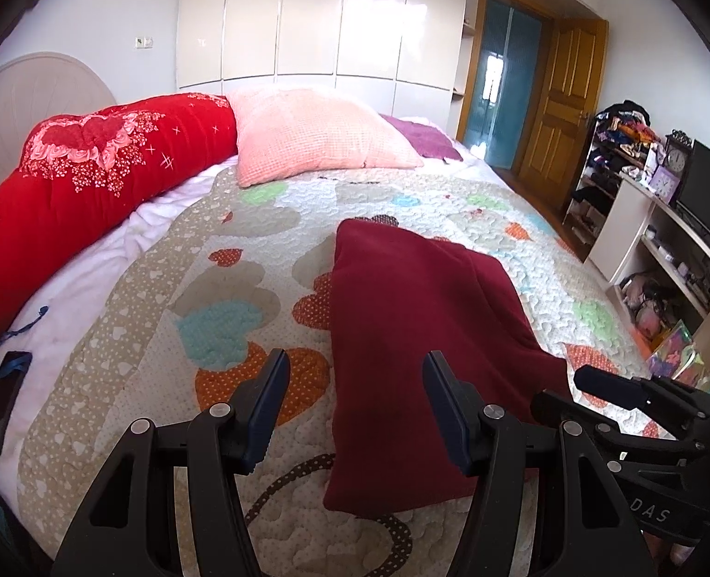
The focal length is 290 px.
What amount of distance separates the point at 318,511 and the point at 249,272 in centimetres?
25.6

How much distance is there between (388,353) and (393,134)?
0.55m

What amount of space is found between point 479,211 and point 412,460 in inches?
17.46

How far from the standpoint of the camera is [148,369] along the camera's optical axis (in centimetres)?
19.6

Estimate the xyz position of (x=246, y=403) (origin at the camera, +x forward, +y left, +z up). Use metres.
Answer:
(0.081, 0.034, -0.037)

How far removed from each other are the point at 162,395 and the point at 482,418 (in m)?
0.23

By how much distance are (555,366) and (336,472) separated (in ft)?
0.51

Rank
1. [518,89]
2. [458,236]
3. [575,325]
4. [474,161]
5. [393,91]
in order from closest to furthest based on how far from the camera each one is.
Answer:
[575,325] < [458,236] < [474,161] < [393,91] < [518,89]

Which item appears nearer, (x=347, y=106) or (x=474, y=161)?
(x=347, y=106)

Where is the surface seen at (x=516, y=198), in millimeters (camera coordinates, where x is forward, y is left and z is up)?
(571, -382, 211)

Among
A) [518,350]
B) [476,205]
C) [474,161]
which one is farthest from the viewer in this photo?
[474,161]

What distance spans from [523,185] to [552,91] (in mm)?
1117

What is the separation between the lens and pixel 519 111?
2368 millimetres

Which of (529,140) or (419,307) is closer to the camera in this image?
(419,307)

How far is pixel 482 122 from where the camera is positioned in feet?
8.26

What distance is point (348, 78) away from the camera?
1555mm

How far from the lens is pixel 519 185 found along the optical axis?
7.890ft

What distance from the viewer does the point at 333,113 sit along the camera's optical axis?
19.91 inches

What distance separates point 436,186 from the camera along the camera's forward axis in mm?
557

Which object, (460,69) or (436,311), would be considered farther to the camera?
(460,69)

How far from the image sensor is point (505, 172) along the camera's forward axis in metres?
2.71

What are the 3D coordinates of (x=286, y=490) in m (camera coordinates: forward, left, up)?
(0.147, 0.045, -0.131)

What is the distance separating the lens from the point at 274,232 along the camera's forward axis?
14.96 inches
